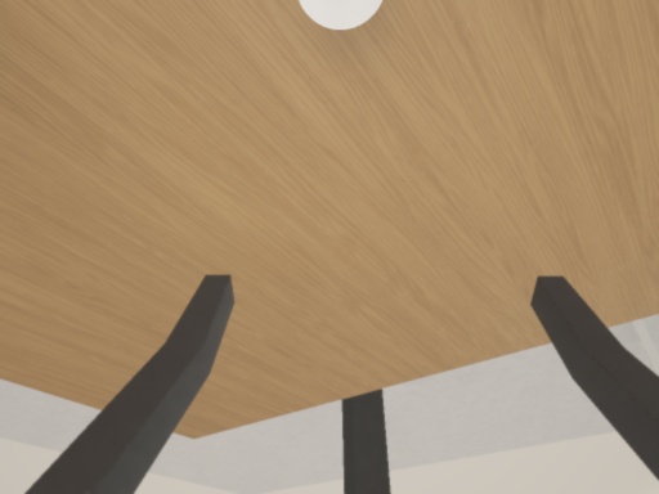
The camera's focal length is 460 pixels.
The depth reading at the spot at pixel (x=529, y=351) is 266.2 cm.
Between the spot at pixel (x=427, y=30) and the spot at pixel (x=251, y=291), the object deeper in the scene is the spot at pixel (x=251, y=291).
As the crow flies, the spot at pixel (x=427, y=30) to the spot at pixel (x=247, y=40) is 12.9 cm.
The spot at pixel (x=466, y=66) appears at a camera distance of 34.9 cm.
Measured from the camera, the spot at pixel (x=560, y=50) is 34.0 cm away.
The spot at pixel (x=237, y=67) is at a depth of 34.8 cm.
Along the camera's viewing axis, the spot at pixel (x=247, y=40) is 33.2 cm out.
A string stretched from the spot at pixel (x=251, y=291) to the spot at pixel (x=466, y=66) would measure 36.7 cm.
